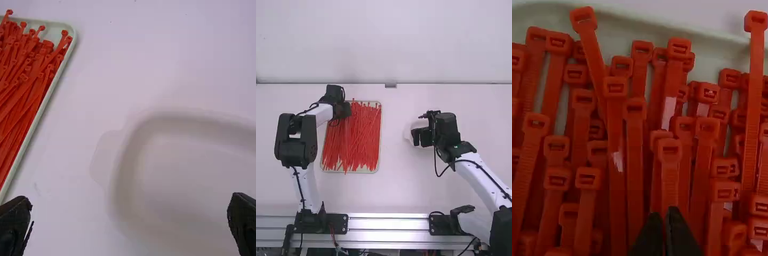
To line the gripper up with the pale green tray at (712, 42), it should move 2.1 cm to the right and 5.4 cm up.
The along-axis distance from the fingertips to the pale green tray at (712, 42) works out to 5.3 cm.
